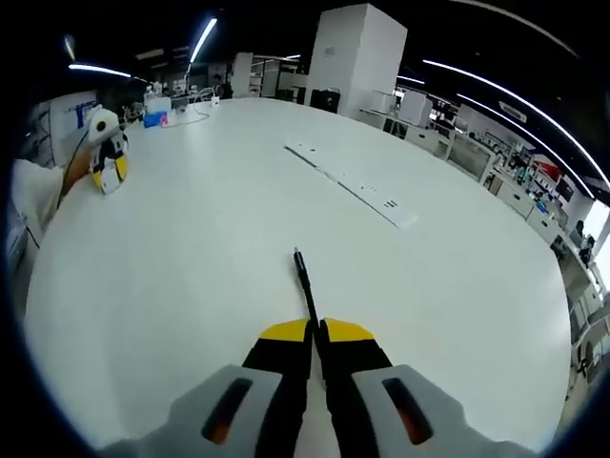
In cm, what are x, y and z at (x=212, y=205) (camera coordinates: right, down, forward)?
(-12.2, -3.2, 21.1)

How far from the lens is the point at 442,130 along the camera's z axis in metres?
2.77

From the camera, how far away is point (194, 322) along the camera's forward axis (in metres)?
0.11

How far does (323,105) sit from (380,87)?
1.04m

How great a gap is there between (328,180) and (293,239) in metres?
0.14

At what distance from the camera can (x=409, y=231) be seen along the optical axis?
23.3 cm

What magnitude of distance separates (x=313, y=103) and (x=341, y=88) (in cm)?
50.5

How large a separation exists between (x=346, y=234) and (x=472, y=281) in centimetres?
16.5

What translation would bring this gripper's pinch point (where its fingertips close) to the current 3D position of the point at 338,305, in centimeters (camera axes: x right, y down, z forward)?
(0.5, 0.0, 1.6)

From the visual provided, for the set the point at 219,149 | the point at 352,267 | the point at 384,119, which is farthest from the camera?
the point at 384,119

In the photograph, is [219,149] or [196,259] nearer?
[196,259]

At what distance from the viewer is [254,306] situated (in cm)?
13.2

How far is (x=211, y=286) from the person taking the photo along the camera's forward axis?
0.14 meters

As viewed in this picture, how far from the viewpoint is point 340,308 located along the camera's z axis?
5.60 inches

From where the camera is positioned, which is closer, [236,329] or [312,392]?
[312,392]

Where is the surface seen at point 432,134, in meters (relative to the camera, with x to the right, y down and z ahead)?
(1.259, -1.077, 1.747)

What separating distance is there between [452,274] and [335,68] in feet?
10.65

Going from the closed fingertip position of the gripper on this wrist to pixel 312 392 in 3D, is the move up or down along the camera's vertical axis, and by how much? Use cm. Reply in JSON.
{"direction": "down", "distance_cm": 4.0}

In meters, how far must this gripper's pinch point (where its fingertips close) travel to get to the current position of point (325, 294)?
0.02

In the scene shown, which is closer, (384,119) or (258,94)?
(384,119)

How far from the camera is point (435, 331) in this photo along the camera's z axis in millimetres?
132

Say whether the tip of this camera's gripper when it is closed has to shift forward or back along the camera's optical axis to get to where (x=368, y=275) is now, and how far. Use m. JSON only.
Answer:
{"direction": "forward", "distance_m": 0.044}

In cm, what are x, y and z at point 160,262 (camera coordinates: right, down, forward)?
(-13.9, 2.7, 13.8)

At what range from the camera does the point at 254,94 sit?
5.00m

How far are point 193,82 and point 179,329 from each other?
6.80 meters

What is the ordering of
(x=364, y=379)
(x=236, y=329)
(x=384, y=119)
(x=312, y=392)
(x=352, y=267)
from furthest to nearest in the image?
(x=384, y=119) → (x=352, y=267) → (x=236, y=329) → (x=312, y=392) → (x=364, y=379)

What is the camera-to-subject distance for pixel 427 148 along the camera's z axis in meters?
1.76
